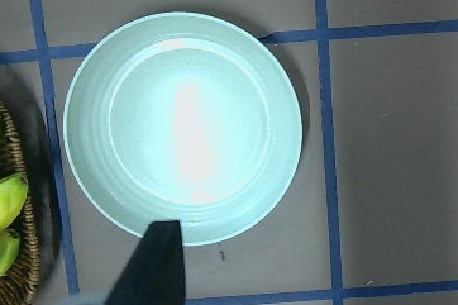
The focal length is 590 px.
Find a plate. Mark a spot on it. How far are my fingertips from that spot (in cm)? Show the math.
Where the fingertips would meet: pixel (360, 231), depth ≈ 15.9 cm
Plate: pixel (182, 120), depth ≈ 50.7 cm
Forward = object depth - fingertip depth = 50.7 - 15.9 = 34.8 cm
Right of the fingertips ≈ -12.7 cm
Down from the fingertips ≈ -1.0 cm
Distance = sqrt(forward^2 + right^2 + down^2) = sqrt(34.8^2 + (-12.7)^2 + (-1.0)^2) = 37.1 cm
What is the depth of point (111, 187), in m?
0.51
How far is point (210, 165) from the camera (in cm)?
51.2
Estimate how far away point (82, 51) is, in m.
0.50
